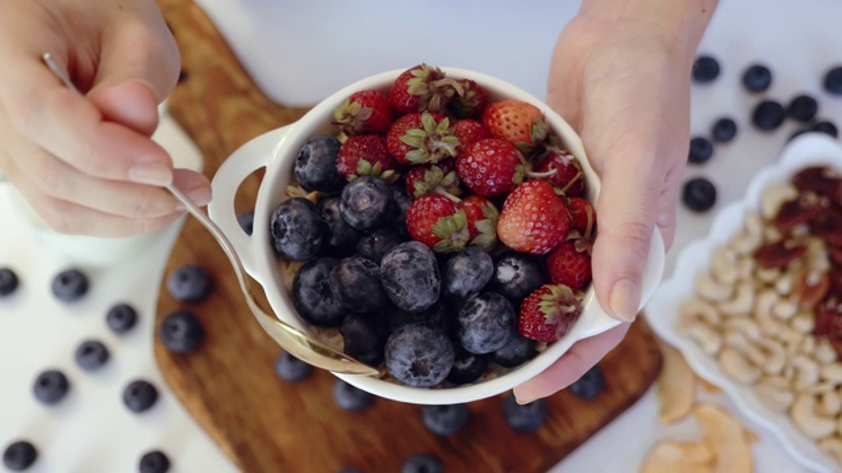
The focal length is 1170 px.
Q: Is the strawberry located at (533, 218)'s width under 50 mm? Reply YES or NO.
A: YES
Q: Does the blueberry located at (411, 276) measure wider than 7.6 mm across? Reply YES or NO.
A: YES
Q: I'd like to know the width of the white ceramic bowl.
A: 114 mm
Q: From end to end, how long is the metal spoon?
A: 154 mm
